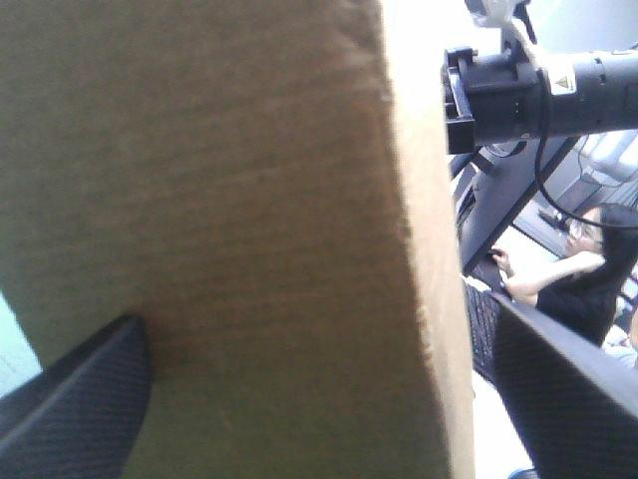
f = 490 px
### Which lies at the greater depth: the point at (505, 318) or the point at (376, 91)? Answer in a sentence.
The point at (505, 318) lies farther out.

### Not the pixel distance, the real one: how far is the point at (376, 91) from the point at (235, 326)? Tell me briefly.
Straight line: 0.060 metres.

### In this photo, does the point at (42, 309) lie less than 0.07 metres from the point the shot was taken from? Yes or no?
No.

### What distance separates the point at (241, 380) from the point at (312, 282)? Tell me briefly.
Roughly 0.032 metres.

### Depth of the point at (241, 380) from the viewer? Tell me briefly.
Somewhere near 0.116 metres.

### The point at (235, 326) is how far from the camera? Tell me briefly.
Roughly 0.111 metres.

